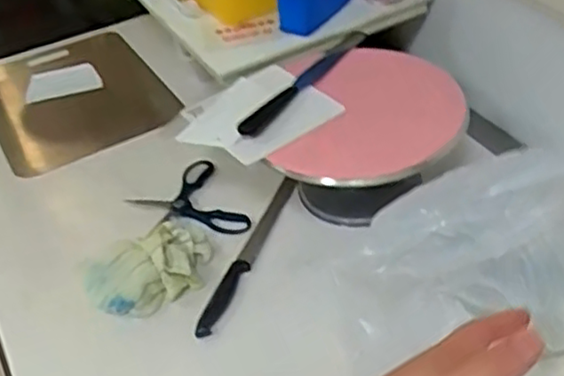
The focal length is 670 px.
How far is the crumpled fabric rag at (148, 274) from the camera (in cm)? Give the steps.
Edge pixels: (94, 304), (207, 236)
Actual size parallel to the image plane: about 17.1 cm
Size in pixels = sqrt((207 - 94)^2 + (304 - 236)^2) = 132 px
Distance from the camera = focal length * actual size / size in pixels = 670 * 17.1 / 132 = 86.8 cm
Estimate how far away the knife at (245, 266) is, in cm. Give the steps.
Edge pixels: (294, 179), (197, 337)
Actual size parallel to the image plane: about 25.0 cm
Size in pixels = sqrt((294 - 197)^2 + (337 - 179)^2) = 185 px
Distance from the camera = focal length * actual size / size in pixels = 670 * 25.0 / 185 = 90.5 cm
